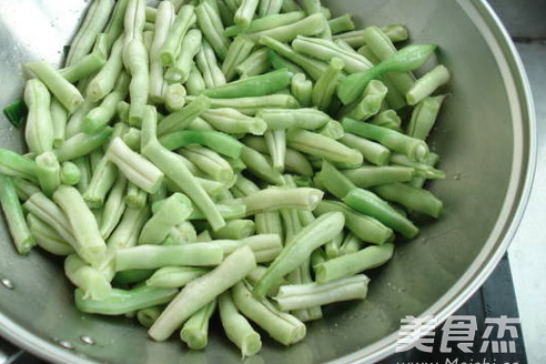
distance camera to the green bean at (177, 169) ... 48.7 centimeters
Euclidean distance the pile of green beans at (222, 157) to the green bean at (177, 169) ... 3.2 centimeters
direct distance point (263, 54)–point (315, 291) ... 14.8 centimeters
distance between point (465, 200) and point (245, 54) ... 14.6 centimeters
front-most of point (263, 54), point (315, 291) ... Point (315, 291)
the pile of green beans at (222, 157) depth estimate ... 50.8 centimeters
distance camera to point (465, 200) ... 49.6 centimeters
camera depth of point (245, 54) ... 55.4 centimeters
